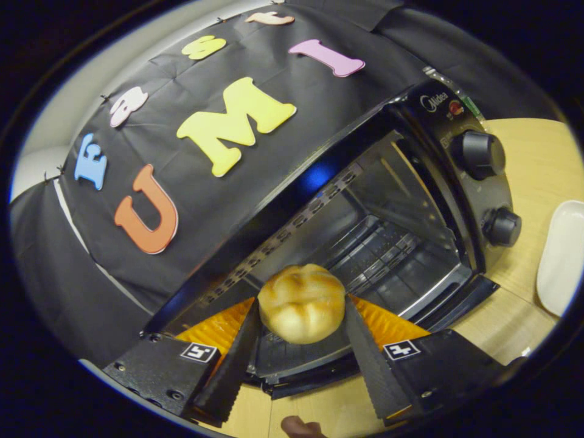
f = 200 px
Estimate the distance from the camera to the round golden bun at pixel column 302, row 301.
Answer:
4.7 in
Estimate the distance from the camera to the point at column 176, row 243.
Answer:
23.8 in
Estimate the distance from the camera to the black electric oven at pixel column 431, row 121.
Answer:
3.0 in
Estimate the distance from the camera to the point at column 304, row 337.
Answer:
4.1 in
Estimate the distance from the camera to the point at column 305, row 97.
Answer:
20.9 in
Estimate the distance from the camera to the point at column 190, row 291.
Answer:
4.4 in
